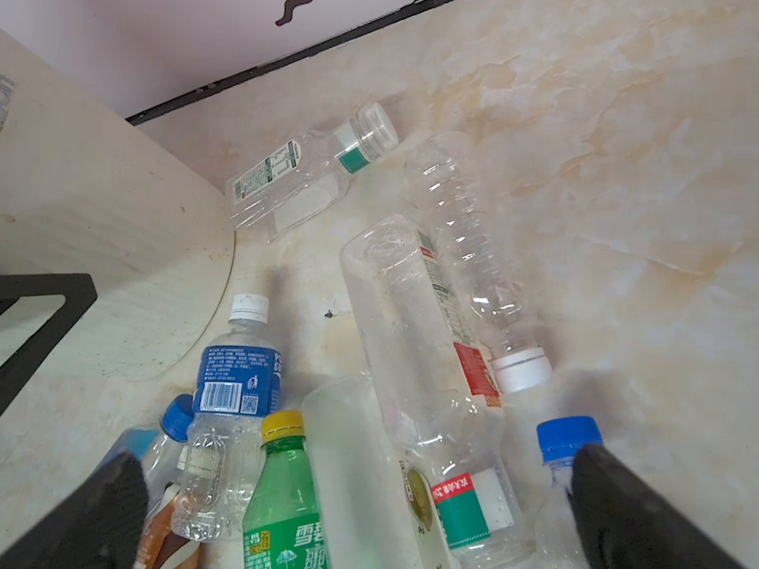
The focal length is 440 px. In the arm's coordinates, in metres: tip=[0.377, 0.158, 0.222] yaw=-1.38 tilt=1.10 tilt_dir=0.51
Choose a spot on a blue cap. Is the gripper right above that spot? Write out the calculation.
Blue cap: pixel (564, 434)
Spot straight below the gripper: (546, 489)
Gap right in the picture ≈ 0.020 m
Gap up in the picture ≈ 0.021 m
Picture right, in the arm's axes = (cos(yaw), sin(yaw)) = (cos(-1.38), sin(-1.38)) = (0.190, -0.982)
Picture up, in the arm's axes = (-sin(yaw), cos(yaw)) = (0.982, 0.190)
Move = gap right × picture right + gap up × picture up = 0.020 × (0.190, -0.982) + 0.021 × (0.982, 0.190) = (0.024, -0.016) m
New position = tip + move = (0.377, 0.158) + (0.024, -0.016) = (0.401, 0.142) m
Length of the move = √(0.024² + (-0.016)²) = 0.029 m
Lined up (within 0.02 m)? 0.029 ≥ 0.02, so no
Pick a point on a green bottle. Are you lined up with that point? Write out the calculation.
Green bottle: pixel (285, 543)
Spot straight below the gripper: (546, 489)
Gap right in the picture ≈ -0.142 m
Gap up in the picture ≈ -0.023 m
Picture right, in the arm's axes = (cos(yaw), sin(yaw)) = (cos(-1.38), sin(-1.38)) = (0.190, -0.982)
Picture up, in the arm's axes = (-sin(yaw), cos(yaw)) = (0.982, 0.190)
Move = gap right × picture right + gap up × picture up = -0.142 × (0.190, -0.982) + (-0.023) × (0.982, 0.190) = (-0.050, 0.135) m
New position = tip + move = (0.377, 0.158) + (-0.050, 0.135) = (0.327, 0.293) m
Length of the move = √((-0.050)² + 0.135²) = 0.144 m
Lined up (within 0.02 m)? 0.144 ≥ 0.02, so no
